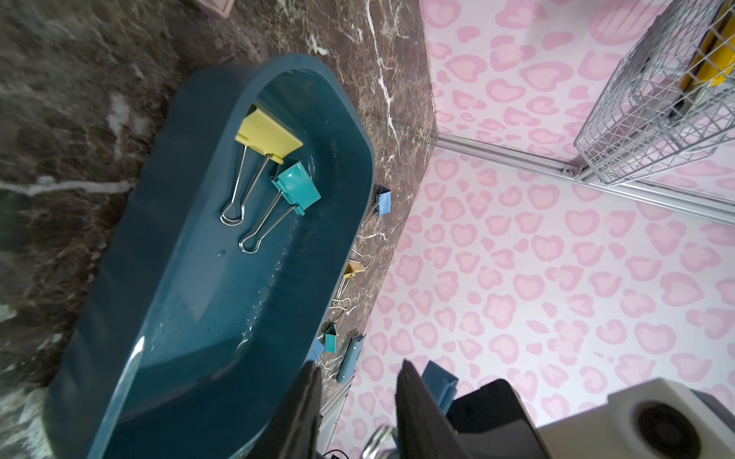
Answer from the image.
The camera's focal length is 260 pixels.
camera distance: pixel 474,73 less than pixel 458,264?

Yes

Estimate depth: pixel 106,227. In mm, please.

130 mm

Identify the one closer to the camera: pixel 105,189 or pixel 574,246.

Pixel 105,189

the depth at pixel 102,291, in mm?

118 mm

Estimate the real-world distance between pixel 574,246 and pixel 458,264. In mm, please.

290 mm

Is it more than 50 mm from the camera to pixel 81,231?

Yes

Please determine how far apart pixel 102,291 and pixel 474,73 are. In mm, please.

586 mm

